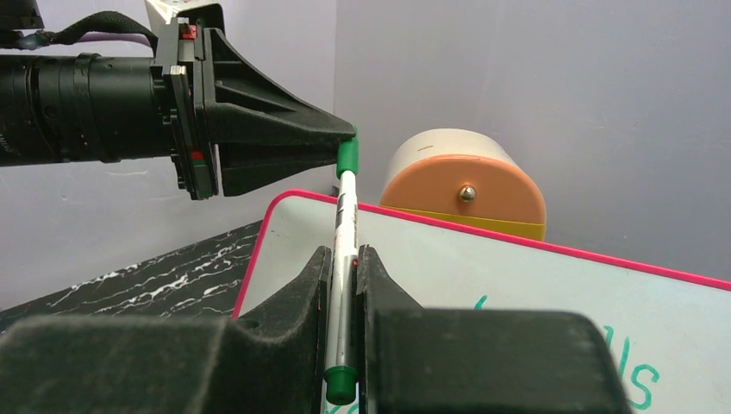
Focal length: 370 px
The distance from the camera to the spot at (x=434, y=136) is 56.6 centimetres.
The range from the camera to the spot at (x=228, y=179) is 21.3 centimetres.
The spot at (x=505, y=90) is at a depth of 63.2 centimetres.
